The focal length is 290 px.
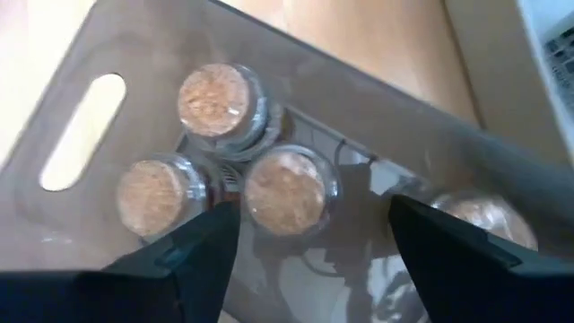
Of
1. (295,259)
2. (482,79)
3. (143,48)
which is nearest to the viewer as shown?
(482,79)

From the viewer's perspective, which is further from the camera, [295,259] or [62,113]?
[62,113]

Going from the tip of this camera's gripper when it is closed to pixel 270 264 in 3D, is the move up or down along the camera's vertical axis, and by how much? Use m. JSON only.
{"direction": "down", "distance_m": 0.041}

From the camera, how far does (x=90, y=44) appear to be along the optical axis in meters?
0.202

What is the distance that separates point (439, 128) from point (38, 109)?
0.265 meters

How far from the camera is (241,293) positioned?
16.9cm

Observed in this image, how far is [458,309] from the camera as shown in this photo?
71mm

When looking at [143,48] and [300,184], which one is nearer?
[300,184]

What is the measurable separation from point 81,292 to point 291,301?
14.4 centimetres

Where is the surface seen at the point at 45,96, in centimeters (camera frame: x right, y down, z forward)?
(-17.2, -4.7, 20.5)

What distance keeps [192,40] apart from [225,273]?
0.509ft

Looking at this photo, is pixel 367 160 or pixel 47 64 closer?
pixel 367 160

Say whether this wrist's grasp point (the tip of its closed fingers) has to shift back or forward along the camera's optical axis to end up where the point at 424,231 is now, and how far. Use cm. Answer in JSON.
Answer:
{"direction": "back", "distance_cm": 2.6}

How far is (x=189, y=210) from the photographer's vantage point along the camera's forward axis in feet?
0.369

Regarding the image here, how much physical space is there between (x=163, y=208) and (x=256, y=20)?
0.131m

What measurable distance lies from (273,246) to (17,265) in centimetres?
18.2

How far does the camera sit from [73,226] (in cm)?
19.4

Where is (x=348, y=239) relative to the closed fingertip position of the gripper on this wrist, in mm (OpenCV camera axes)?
(24, 24, 52)

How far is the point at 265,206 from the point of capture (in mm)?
105

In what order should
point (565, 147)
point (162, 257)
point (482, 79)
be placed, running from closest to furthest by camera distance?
point (162, 257) → point (565, 147) → point (482, 79)

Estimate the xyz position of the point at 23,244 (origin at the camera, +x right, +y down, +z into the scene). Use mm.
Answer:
(-181, 57, 199)

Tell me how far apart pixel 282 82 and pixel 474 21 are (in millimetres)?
100

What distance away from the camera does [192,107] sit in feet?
0.383

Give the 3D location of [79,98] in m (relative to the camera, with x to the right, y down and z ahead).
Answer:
(-0.144, -0.044, 0.201)

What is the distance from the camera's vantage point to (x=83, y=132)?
0.199 m

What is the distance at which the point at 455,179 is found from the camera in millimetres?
152

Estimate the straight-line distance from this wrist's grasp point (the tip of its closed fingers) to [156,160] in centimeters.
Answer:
6.4
